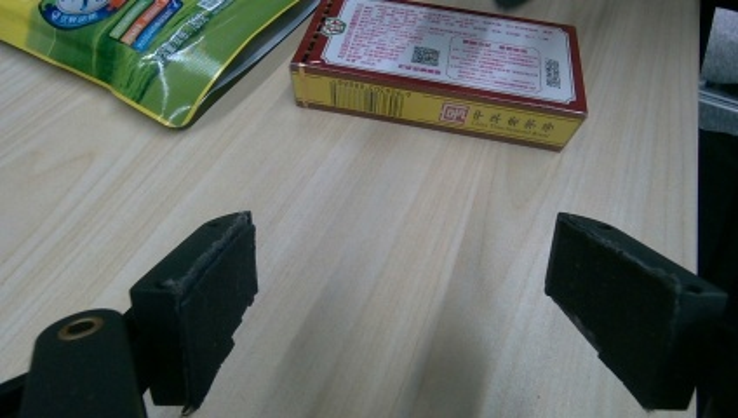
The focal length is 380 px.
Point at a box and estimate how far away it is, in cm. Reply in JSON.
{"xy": [462, 72], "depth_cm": 15.5}
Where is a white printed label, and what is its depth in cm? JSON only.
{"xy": [413, 40], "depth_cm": 16.5}
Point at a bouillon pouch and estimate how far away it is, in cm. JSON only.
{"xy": [164, 49], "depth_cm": 16.5}
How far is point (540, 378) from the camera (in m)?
0.12
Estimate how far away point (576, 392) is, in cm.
11.8
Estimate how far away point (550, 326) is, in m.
0.13
